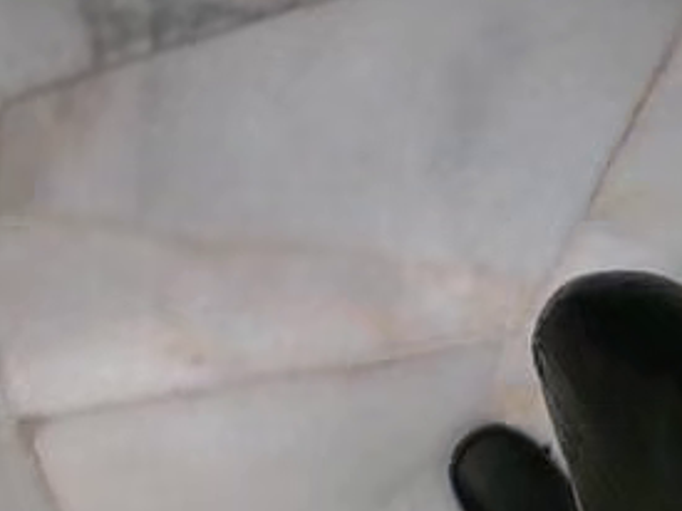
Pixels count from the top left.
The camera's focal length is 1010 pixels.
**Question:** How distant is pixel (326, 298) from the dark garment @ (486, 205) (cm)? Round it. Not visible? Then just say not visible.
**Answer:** not visible

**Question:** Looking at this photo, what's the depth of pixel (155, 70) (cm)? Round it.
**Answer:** Its depth is about 70cm.

